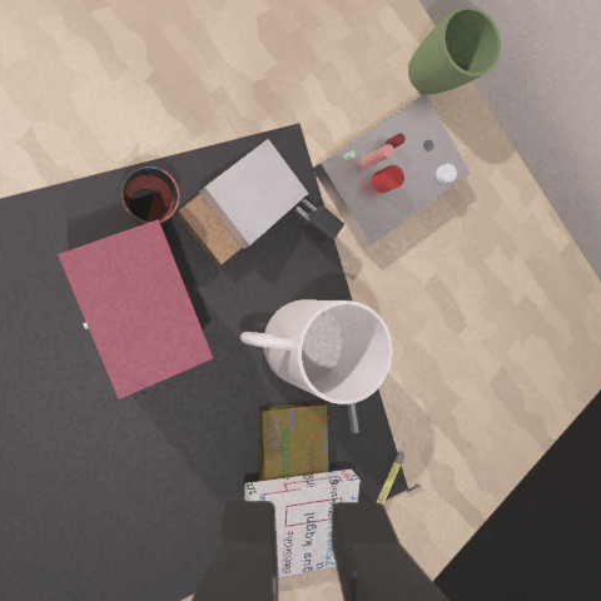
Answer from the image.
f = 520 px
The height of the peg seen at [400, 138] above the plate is 0.7 in.
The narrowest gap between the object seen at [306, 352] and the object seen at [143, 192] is 4.7 in.
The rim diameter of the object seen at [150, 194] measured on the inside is 1.8 in.
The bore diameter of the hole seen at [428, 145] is 0.5 in.
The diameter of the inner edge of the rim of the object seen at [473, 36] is 2.4 in.
